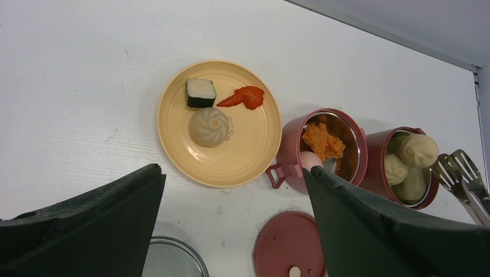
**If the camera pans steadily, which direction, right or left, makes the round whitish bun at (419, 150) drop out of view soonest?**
left

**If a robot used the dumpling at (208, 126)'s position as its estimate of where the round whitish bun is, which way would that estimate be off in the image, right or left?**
left

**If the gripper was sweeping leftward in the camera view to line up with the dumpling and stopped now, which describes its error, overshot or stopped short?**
stopped short

